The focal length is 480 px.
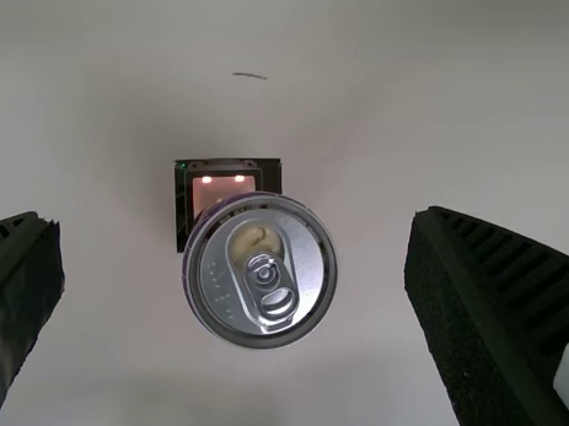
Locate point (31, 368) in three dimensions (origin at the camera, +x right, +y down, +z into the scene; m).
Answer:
(-0.159, 0.098, 0.299)

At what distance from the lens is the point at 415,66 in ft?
1.107

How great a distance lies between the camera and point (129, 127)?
0.304m

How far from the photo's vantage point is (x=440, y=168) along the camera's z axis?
0.343 m

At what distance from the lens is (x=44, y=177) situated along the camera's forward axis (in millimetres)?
296

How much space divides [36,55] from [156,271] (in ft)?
0.519

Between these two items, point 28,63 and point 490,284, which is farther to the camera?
point 28,63

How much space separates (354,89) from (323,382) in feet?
0.663

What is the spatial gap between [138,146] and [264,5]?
12.8 centimetres

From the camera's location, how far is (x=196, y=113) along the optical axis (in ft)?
1.022

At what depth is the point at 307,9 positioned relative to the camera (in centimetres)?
32.2

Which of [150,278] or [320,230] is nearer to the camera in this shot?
[320,230]

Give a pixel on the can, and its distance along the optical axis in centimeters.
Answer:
[261,271], 17.0 centimeters

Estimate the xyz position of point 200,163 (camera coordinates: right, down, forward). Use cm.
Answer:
(-5.5, -3.3, 31.3)

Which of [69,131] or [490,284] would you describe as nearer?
[490,284]

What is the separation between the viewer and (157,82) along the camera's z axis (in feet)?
1.005

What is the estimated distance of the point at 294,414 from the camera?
1.085ft

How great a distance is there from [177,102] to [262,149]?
0.209ft
